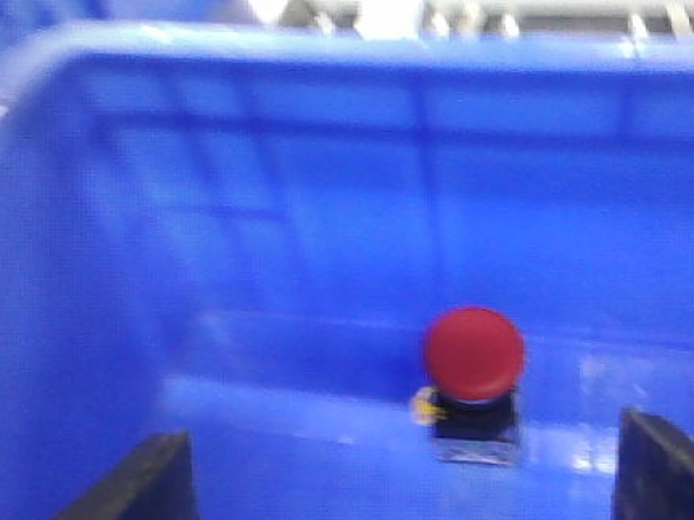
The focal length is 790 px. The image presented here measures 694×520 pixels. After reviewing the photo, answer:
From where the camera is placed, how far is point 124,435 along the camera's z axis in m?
0.343

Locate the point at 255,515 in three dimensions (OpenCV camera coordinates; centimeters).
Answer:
(-3.8, 10.6, 33.0)

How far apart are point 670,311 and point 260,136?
18.1 centimetres

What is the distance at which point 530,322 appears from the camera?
347 mm

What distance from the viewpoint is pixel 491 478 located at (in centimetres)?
32.2

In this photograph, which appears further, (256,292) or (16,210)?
(256,292)

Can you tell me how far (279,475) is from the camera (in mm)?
340

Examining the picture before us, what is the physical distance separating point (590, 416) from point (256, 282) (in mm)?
161

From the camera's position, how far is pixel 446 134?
27.5 centimetres

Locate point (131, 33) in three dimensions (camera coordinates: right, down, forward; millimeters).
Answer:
(-75, -79, 284)

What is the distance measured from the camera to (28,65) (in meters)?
0.282

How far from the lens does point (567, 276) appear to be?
317mm

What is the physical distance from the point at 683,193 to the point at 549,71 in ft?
0.230

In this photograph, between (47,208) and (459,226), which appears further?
(459,226)

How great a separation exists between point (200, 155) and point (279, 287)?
0.272 feet

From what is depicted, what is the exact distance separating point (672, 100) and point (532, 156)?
0.050 meters

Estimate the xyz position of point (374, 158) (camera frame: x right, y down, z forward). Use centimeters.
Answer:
(1.0, -3.8, 29.2)

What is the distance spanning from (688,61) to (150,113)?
188 millimetres

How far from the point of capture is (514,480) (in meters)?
0.320

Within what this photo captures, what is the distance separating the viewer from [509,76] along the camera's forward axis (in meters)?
0.249

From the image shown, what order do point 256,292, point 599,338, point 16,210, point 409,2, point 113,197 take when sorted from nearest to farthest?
point 16,210
point 113,197
point 599,338
point 256,292
point 409,2

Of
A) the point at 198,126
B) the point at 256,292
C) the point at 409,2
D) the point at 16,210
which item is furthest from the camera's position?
the point at 409,2

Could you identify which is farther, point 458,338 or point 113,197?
point 113,197
